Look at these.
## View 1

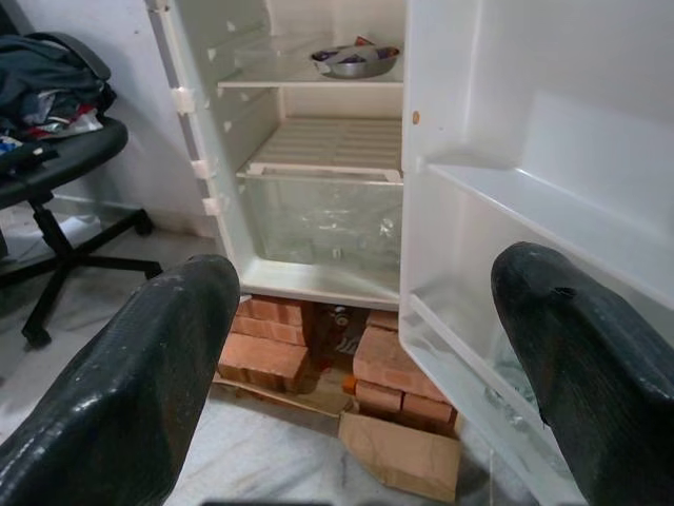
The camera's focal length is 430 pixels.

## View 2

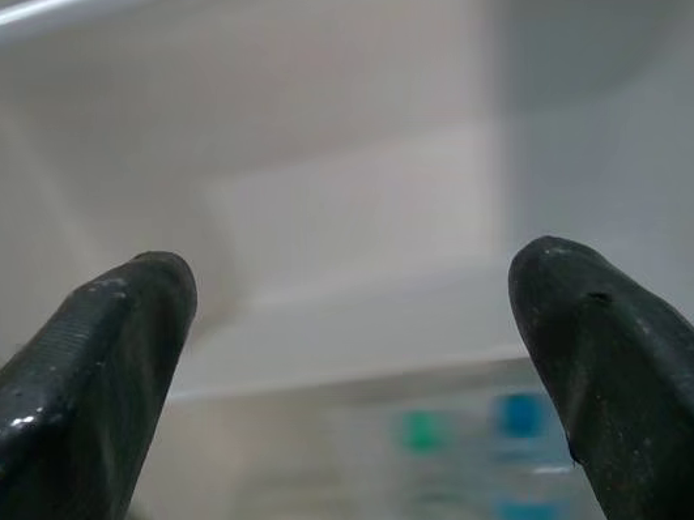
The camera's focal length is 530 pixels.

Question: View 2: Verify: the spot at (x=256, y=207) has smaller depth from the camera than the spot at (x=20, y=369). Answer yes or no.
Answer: no

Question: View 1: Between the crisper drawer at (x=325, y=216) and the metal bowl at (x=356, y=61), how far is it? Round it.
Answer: 12 inches

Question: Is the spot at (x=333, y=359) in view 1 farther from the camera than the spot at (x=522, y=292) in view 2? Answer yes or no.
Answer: yes

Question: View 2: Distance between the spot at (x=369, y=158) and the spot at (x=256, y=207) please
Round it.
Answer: 3 inches

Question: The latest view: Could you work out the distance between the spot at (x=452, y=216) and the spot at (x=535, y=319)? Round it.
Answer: 9 inches

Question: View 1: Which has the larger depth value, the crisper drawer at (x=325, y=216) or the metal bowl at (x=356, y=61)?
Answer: the crisper drawer

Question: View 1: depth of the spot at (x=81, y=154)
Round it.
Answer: 42 inches

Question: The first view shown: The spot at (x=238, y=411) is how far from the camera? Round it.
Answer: 38 inches

